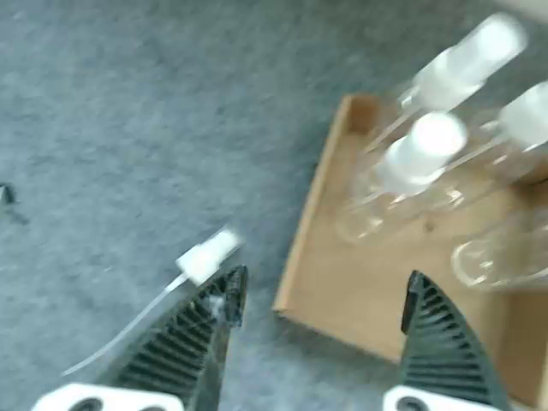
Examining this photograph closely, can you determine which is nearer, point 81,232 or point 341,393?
point 341,393

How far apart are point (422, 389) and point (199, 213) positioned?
21.8cm

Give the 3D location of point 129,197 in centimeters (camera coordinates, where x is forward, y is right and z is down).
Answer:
(28.1, -11.2, -0.6)

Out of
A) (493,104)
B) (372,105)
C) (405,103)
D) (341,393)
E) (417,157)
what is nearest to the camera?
(417,157)

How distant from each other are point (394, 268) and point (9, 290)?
0.265 m

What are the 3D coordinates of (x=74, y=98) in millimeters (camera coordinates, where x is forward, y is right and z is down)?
(305, -165, -85)

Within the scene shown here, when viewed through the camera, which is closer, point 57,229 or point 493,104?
point 57,229

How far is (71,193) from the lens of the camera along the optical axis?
0.283 m

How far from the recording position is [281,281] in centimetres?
26.3

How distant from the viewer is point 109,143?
294 mm

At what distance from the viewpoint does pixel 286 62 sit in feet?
1.045

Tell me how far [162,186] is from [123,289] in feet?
0.252

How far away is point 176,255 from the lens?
0.884 ft

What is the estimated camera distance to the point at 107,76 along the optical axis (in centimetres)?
31.1

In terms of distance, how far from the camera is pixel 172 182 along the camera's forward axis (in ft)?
0.932

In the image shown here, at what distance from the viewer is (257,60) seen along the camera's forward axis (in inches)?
12.54

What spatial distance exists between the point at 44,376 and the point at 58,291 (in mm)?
54
